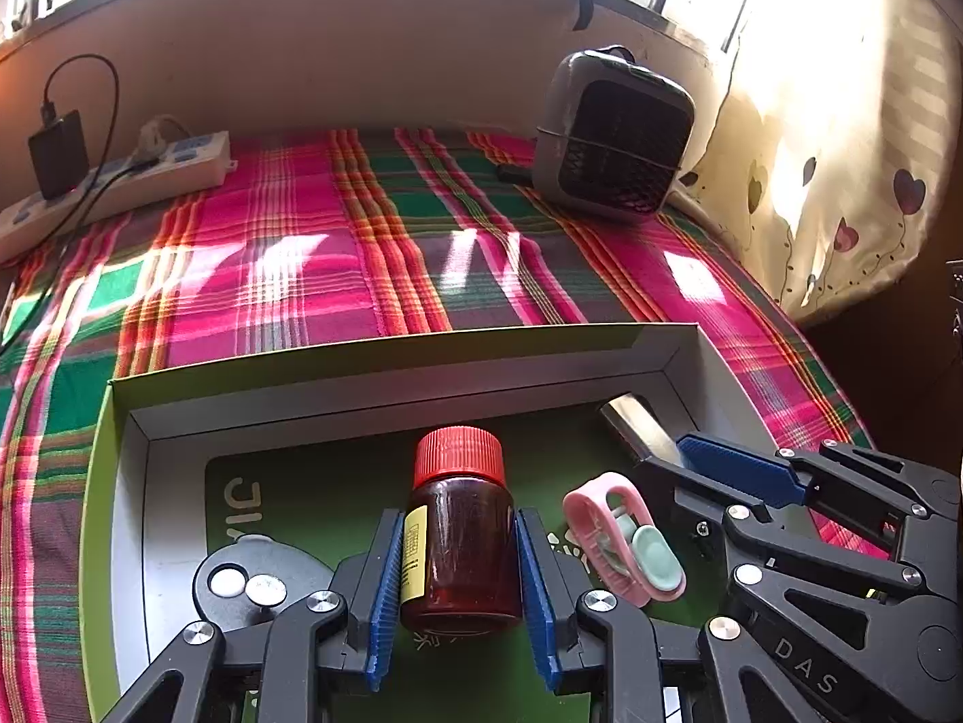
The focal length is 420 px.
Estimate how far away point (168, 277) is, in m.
0.18
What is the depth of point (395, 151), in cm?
31.5
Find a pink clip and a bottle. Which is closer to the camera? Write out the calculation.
Pink clip: at (587, 511), depth ~ 13.2 cm
Bottle: at (459, 563), depth ~ 9.5 cm
Compare the depths: 9.5 < 13.2
Closer: bottle
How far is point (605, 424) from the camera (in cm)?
16.8
